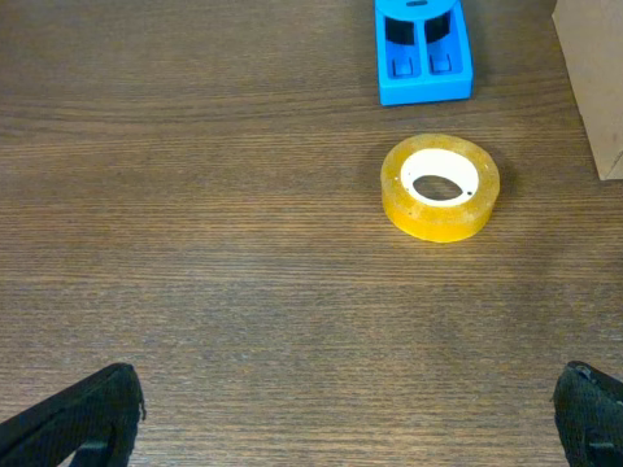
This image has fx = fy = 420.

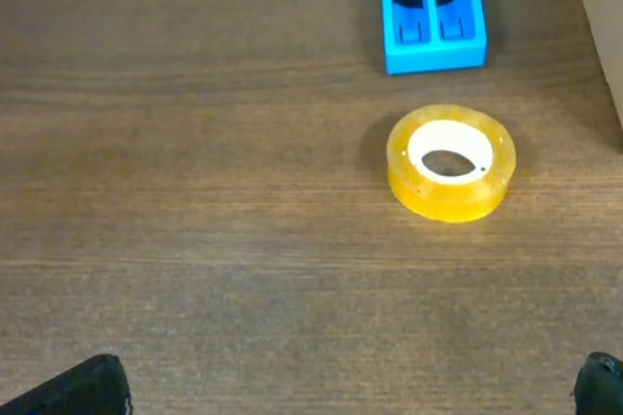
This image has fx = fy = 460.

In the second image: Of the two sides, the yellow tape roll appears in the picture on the right.
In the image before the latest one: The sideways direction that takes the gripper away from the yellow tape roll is left.
